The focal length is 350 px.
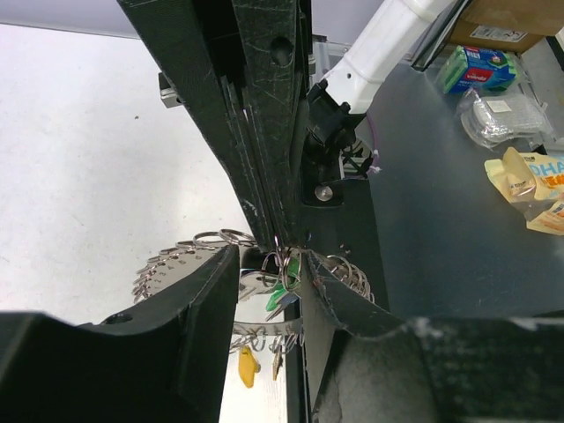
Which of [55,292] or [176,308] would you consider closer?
[176,308]

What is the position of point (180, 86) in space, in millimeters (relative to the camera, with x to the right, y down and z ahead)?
(-35, -45, 121)

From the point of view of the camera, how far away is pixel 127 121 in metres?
0.580

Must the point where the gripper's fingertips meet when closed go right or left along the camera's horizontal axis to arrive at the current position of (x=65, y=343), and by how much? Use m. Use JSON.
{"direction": "left", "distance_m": 0.017}

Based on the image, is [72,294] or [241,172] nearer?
[241,172]

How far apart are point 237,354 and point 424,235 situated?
0.358m

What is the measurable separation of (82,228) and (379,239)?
0.453m

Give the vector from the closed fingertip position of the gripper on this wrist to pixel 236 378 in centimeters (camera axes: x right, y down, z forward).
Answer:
(-5.2, 19.5, 29.9)

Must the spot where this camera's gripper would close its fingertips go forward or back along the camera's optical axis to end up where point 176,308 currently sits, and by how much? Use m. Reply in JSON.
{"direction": "back", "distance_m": 0.070}

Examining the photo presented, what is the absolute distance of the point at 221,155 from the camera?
0.134 metres

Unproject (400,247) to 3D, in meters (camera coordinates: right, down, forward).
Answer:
(0.197, 0.052, 0.567)

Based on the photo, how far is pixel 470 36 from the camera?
0.796 m

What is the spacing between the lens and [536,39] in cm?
80.8

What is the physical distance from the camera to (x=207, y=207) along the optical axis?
0.540m

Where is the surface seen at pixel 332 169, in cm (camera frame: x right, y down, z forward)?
(9.0, -7.9, 59.8)

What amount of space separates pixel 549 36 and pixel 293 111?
1.087m

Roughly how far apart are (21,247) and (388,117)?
652 mm

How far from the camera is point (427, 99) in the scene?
724 mm

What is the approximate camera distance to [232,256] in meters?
0.131

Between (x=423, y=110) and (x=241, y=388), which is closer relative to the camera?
(x=241, y=388)

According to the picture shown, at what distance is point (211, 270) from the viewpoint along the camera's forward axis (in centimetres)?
11.1

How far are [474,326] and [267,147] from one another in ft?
0.350

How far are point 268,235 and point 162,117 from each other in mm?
518

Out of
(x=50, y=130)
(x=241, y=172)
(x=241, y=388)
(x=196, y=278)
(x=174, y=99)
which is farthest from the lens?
(x=50, y=130)

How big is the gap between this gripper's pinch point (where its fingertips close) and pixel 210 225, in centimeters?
39.2

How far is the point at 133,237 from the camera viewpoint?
0.501 metres

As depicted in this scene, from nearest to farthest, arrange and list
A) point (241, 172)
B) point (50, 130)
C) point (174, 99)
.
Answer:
point (241, 172), point (174, 99), point (50, 130)
